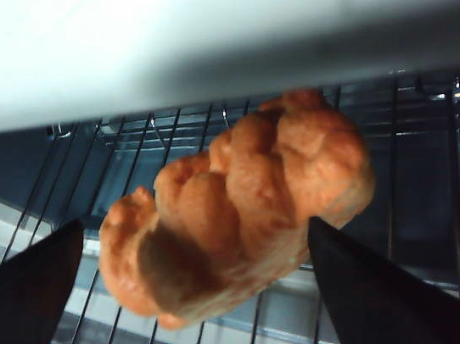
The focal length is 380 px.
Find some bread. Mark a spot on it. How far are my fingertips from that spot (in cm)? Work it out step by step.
Where the fingertips would meet: pixel (198, 231), depth ≈ 12.3 cm
Bread: pixel (239, 208), depth ≈ 12.1 cm
Ahead = object depth - fingertip depth = 12.1 - 12.3 = -0.2 cm
Right of the fingertips ≈ 1.3 cm
Down from the fingertips ≈ -0.8 cm
Total distance = √(ahead² + right² + down²) = √((-0.2)² + 1.3² + (-0.8)²) = 1.5 cm
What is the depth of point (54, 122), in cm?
6.4
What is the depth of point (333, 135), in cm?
11.7
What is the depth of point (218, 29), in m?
0.046
